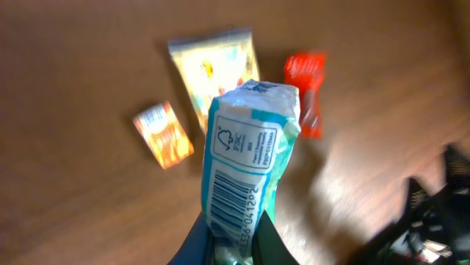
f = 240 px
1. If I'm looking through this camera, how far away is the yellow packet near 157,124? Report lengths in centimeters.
It's 32.9 cm away.
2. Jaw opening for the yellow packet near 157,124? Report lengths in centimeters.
roughly 5.1 cm
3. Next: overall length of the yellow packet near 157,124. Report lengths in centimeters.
It comes to about 8.4 cm.
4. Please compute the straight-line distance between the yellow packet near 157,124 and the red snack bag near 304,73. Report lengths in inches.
approx 9.6 in
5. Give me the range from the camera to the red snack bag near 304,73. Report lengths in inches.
The depth is 15.4 in.
